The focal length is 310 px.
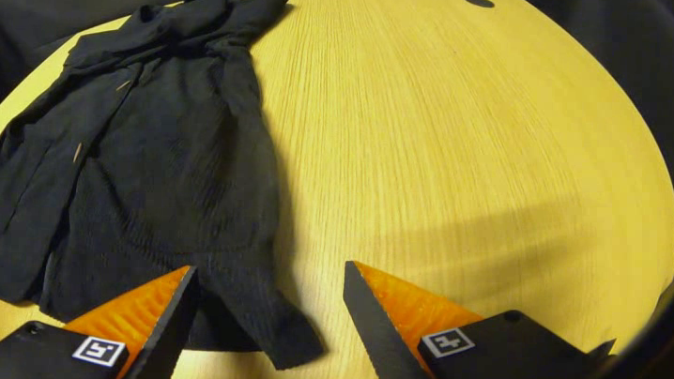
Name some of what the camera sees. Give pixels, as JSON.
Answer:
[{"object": "table", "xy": [463, 130]}, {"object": "garment", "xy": [154, 168]}]

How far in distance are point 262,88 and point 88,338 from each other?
0.282 meters

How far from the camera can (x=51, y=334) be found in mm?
52

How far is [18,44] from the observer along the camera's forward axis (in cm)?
50.7

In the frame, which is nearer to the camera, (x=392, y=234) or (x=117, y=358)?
(x=117, y=358)

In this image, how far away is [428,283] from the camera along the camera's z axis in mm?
174

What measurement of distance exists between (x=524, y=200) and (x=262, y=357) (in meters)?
0.211

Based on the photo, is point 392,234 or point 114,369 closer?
point 114,369

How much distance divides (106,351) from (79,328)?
0.084 feet

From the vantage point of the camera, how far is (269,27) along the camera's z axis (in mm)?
374

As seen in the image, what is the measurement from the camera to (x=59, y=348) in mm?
48

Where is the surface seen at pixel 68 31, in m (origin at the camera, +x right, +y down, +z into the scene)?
(-0.763, -0.541, 0.537)

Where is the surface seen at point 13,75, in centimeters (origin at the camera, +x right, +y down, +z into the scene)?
(-123.3, -50.7, 61.8)

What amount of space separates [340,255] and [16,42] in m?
1.273

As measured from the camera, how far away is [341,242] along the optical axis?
189 millimetres

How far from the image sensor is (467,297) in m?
0.167

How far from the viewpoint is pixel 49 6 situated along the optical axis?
17.02 inches
